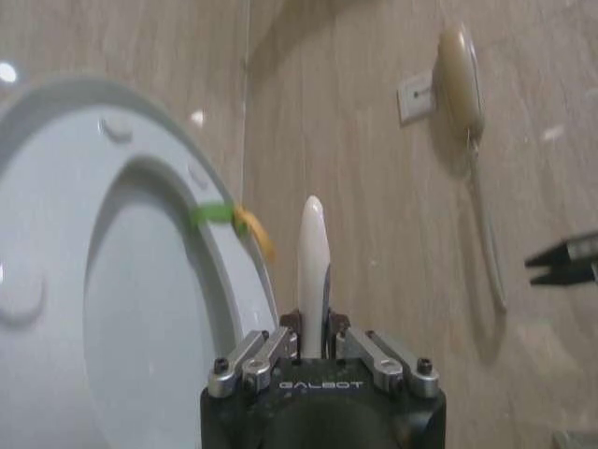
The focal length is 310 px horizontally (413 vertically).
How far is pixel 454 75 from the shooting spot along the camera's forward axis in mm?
687

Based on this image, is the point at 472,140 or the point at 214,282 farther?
the point at 472,140

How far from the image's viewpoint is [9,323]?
225 millimetres

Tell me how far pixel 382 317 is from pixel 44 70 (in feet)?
2.60

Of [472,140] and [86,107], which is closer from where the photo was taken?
[86,107]

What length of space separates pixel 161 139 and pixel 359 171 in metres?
0.53

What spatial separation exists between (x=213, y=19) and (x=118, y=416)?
1.04 metres

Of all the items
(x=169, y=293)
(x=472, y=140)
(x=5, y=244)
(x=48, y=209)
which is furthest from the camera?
(x=472, y=140)

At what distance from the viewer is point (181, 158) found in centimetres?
48.9

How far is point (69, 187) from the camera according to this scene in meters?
0.31

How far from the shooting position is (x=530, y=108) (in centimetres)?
65.1

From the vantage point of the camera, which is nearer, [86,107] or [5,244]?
[5,244]

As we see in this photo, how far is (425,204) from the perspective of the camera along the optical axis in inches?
28.20

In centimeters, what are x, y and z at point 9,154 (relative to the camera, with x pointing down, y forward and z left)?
(-4.9, 28.2, 27.3)

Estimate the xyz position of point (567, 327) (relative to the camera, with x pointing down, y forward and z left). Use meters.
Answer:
(0.140, 0.537, -0.484)

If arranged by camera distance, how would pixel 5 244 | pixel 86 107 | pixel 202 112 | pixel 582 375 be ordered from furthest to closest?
pixel 202 112
pixel 582 375
pixel 86 107
pixel 5 244

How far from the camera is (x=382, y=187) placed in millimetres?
785

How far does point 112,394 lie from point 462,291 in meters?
0.63

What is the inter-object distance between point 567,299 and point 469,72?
39.9cm

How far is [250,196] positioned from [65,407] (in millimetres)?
813

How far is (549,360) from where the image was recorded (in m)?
0.54

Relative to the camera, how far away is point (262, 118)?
1096 mm

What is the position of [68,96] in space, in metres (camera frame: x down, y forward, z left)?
(-0.113, 0.353, 0.274)
